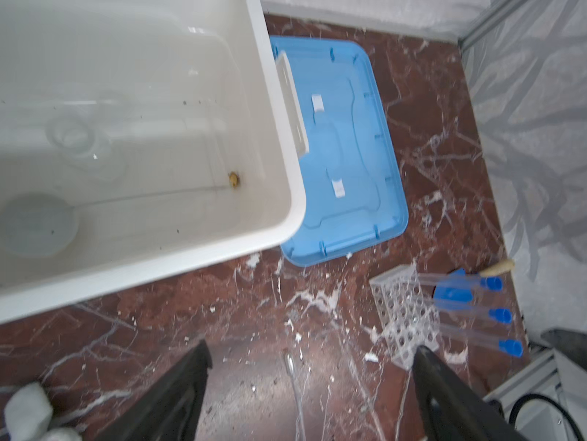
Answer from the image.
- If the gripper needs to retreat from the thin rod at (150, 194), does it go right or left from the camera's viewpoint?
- Right.
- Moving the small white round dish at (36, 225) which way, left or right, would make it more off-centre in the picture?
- Left.
